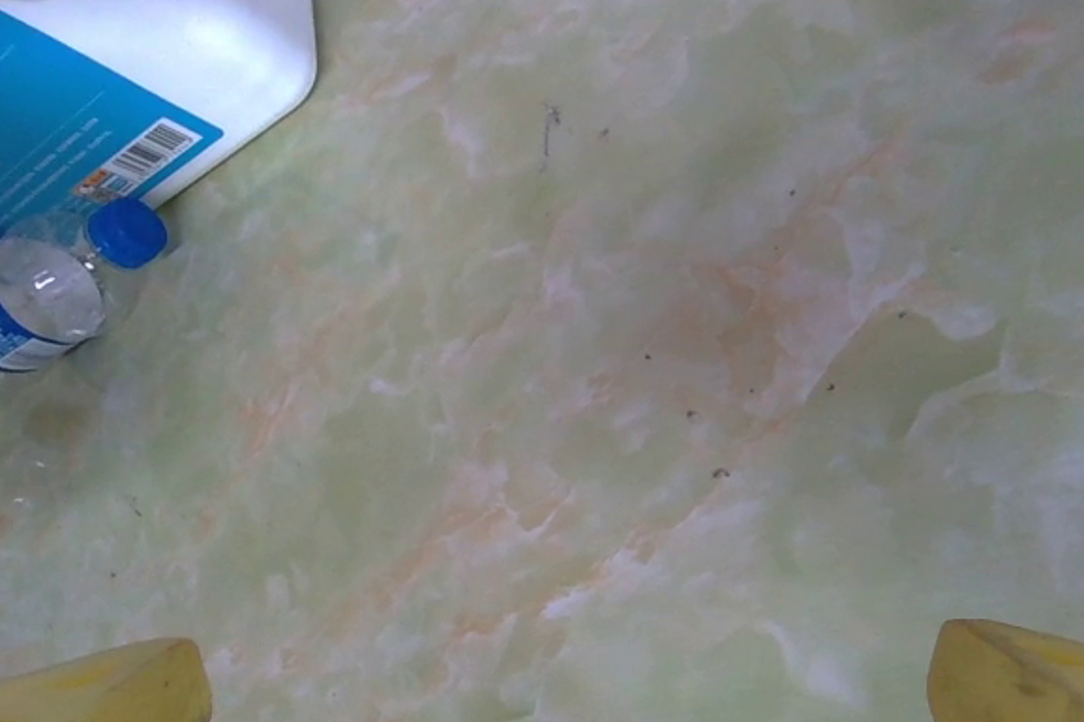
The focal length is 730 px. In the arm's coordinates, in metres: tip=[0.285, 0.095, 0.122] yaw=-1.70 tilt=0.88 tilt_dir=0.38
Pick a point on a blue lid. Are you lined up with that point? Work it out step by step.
Blue lid: at (128, 233)
Where the gripper would land if lowered vertically: (791, 633)
Offset right in the image ~ -0.272 m
Offset up in the image ~ 0.179 m
Image right, in the arm's axes = (cos(yaw), sin(yaw)) = (cos(-1.70), sin(-1.70)) = (-0.129, -0.992)
Image up, in the arm's axes = (-sin(yaw), cos(yaw)) = (0.992, -0.129)
Move = offset right * image right + offset up * image up = -0.272 * (-0.129, -0.992) + 0.179 * (0.992, -0.129) = (0.213, 0.247) m
New position = tip + move = (0.285, 0.095) + (0.213, 0.247) = (0.498, 0.342) m
Length of the move = sqrt(0.213**2 + 0.247**2) = 0.326 m
Lined up (within 0.02 m)? 0.326 >= 0.02, so no
